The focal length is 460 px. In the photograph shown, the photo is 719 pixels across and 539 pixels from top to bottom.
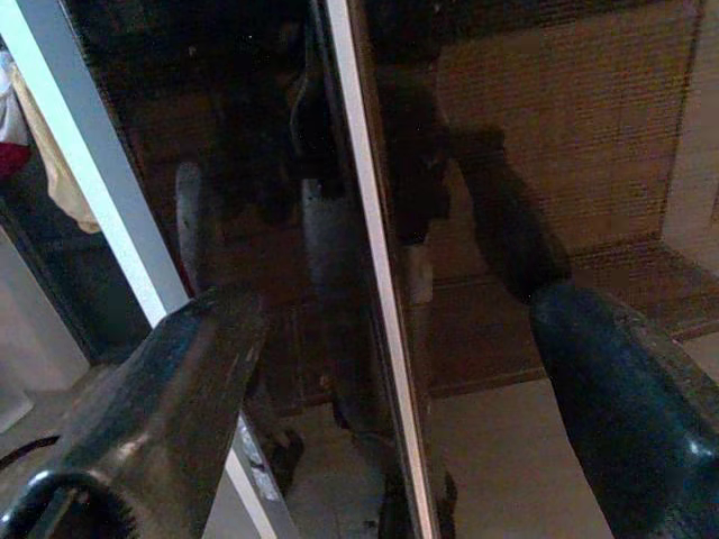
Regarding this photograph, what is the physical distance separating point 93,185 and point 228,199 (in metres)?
0.258

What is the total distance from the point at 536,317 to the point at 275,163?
0.201 ft

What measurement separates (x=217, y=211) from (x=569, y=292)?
7.3 centimetres

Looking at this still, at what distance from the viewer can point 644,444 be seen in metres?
0.062

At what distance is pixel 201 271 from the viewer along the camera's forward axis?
109 millimetres

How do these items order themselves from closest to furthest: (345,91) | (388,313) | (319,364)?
(345,91) → (388,313) → (319,364)

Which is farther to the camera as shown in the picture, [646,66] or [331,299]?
[331,299]

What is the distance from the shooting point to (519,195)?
9.6cm

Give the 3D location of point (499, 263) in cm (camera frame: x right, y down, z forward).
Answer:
(3.1, 0.1, 10.5)

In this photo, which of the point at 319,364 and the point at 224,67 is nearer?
the point at 224,67

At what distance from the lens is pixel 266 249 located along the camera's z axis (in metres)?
0.102

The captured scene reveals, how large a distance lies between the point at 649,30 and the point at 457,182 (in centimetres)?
4.3

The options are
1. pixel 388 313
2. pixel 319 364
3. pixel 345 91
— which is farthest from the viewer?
pixel 319 364

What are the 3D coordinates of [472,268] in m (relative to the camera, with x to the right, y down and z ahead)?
(0.025, 0.002, 0.106)

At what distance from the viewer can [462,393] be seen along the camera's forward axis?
4.67 inches

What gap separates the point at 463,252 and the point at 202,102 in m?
0.062

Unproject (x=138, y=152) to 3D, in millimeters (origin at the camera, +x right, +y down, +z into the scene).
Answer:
(-44, -21, 90)

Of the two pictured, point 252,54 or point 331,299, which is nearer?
point 252,54

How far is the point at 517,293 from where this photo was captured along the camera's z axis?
0.355 ft

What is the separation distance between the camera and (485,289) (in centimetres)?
10.8

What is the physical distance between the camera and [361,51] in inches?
2.84

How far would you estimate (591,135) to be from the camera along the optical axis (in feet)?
0.291

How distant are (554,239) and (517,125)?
1.15 inches
